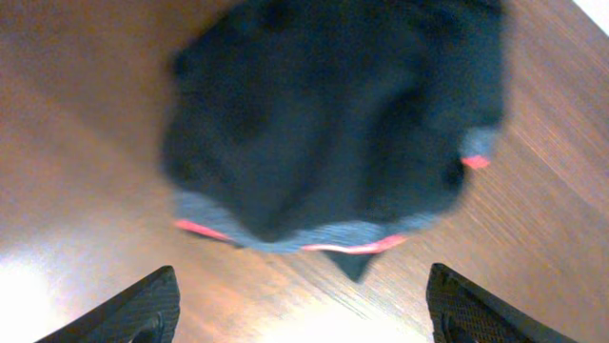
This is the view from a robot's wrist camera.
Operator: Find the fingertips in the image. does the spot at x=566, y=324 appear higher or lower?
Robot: Lower
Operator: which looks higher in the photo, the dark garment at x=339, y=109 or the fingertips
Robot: The dark garment at x=339, y=109
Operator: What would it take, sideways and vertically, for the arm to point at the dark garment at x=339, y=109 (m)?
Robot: Right by 0.021 m, then up by 0.023 m
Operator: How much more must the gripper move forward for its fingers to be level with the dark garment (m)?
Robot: 0.117 m
